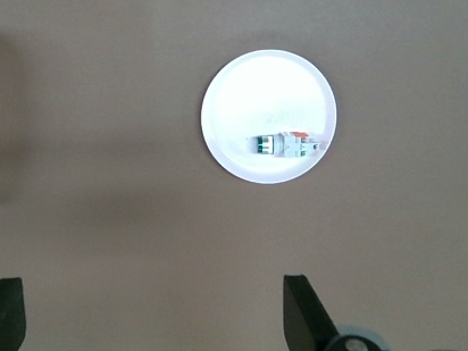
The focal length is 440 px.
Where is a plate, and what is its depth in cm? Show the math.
Position in the image: (265, 93)
Edges: (201, 117), (335, 117)
Size in the image = 335 - 201 = 134 px
Actual size ≈ 18.4 cm
Distance = focal length × actual size / size in the image = 440 × 18.4 / 134 = 60.4 cm
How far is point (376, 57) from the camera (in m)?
0.602
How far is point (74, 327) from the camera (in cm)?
66.7
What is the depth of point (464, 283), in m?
0.638
